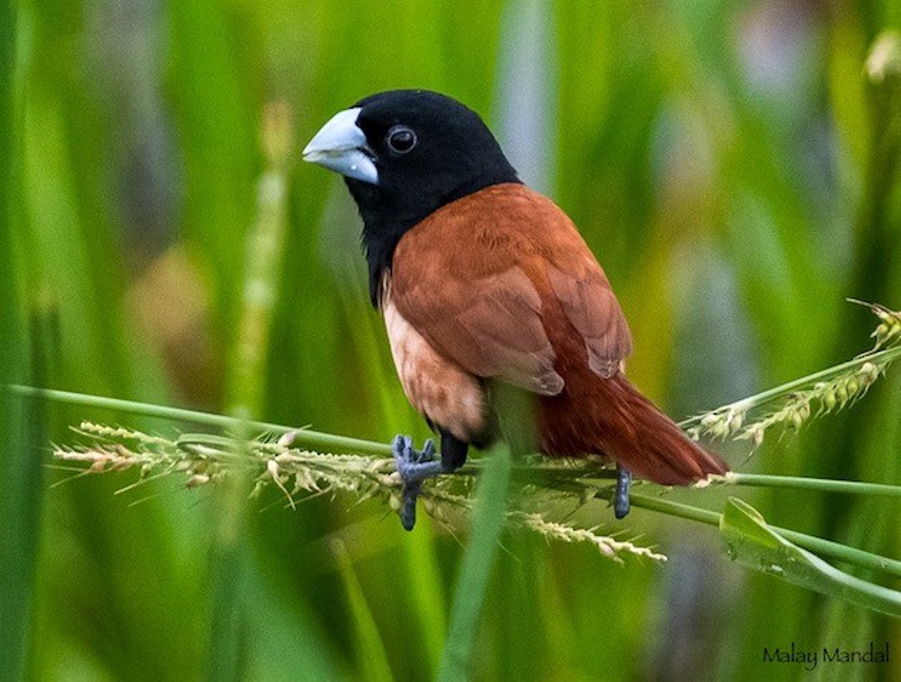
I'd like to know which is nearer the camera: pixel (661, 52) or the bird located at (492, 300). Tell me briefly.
The bird located at (492, 300) is closer to the camera.
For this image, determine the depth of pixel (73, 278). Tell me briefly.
It's 50.9 cm away.
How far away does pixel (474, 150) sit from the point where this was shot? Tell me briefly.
Roughly 50.3 cm from the viewpoint.
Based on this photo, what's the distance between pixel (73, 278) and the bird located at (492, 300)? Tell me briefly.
Approximately 11.8 cm.
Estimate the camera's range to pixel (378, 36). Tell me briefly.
I'd estimate 52.3 cm.
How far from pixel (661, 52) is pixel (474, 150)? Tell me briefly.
5.9 cm
